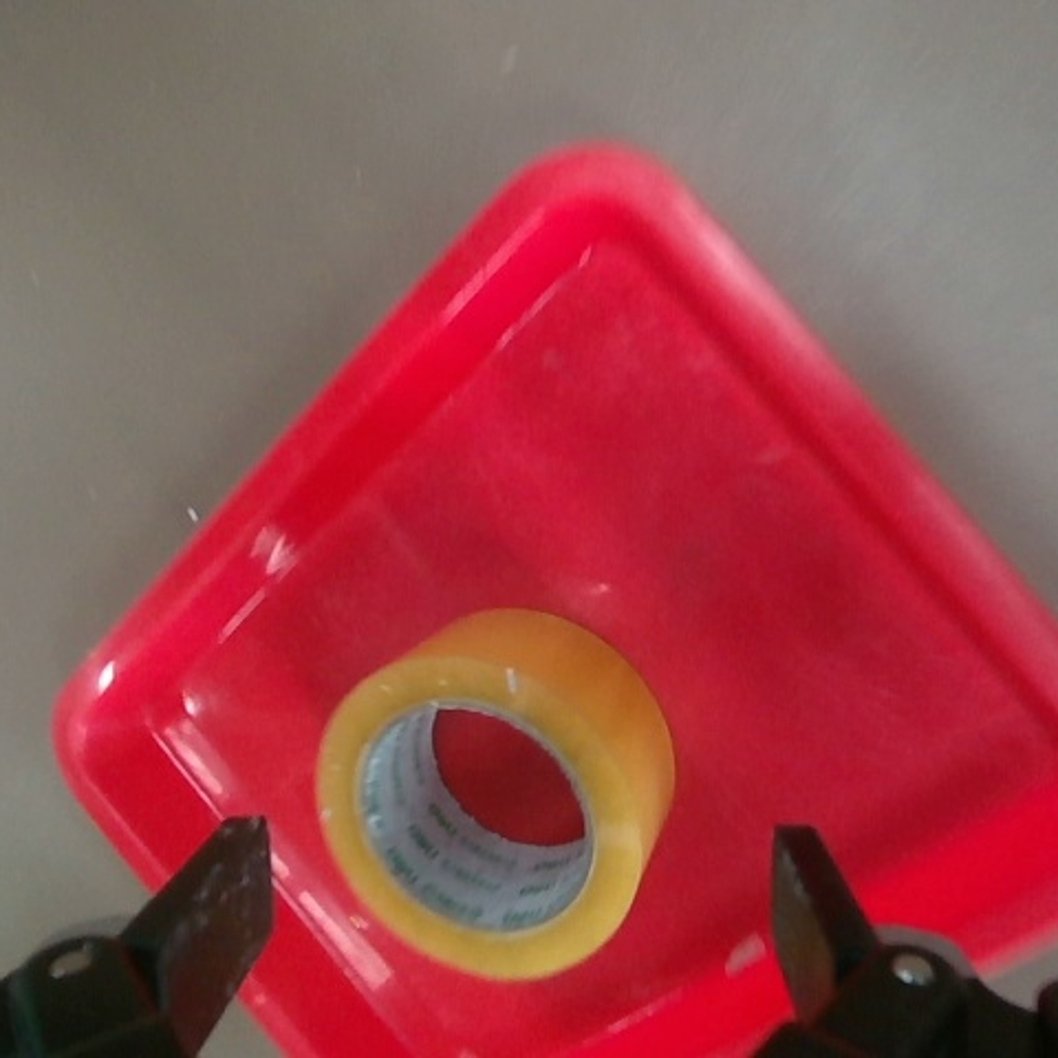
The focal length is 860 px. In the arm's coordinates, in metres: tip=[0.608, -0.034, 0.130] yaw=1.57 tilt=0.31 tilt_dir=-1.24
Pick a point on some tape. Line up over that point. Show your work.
Tape: at (503, 909)
Going straight down, the gripper lands at: (661, 629)
Offset right in the picture ≈ -0.046 m
Offset up in the picture ≈ -0.092 m
Picture right, in the arm's axes = (cos(yaw), sin(yaw)) = (cos(1.57), sin(1.57)) = (0.001, 1.000)
Picture up, in the arm's axes = (-sin(yaw), cos(yaw)) = (-1.000, 0.001)
Move = offset right * picture right + offset up * picture up = -0.046 * (0.001, 1.000) + (-0.092) * (-1.000, 0.001) = (0.092, -0.046) m
Target = tip + move = (0.608, -0.034) + (0.092, -0.046) = (0.700, -0.080) m
Length of the move = sqrt(0.092^2 + (-0.046)^2) = 0.103 m
Lined up to begin with (within 0.02 m)? 0.103 >= 0.02, so no
